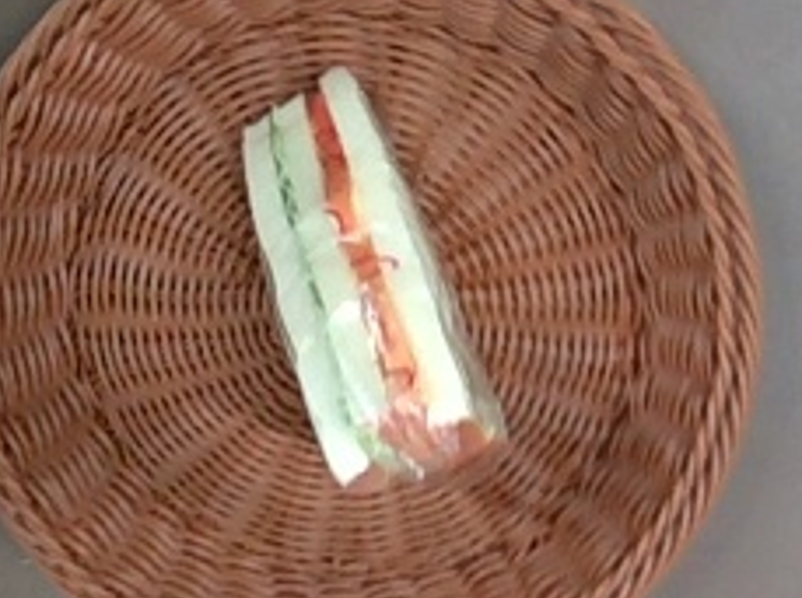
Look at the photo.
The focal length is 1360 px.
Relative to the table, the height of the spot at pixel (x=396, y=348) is 5 inches.
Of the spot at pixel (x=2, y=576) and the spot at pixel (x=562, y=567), the spot at pixel (x=562, y=567) is higher.
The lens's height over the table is 21 inches.
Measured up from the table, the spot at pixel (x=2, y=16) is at 0 inches.
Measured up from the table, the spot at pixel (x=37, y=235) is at 1 inch.
